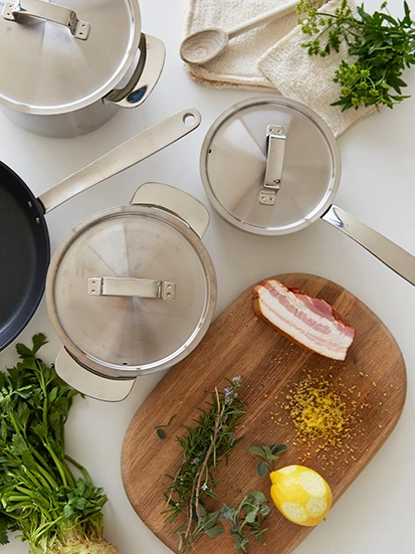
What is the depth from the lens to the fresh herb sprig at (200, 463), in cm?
104.2
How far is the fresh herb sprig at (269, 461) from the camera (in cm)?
105.4
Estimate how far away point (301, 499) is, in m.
1.009
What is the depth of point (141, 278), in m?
0.931
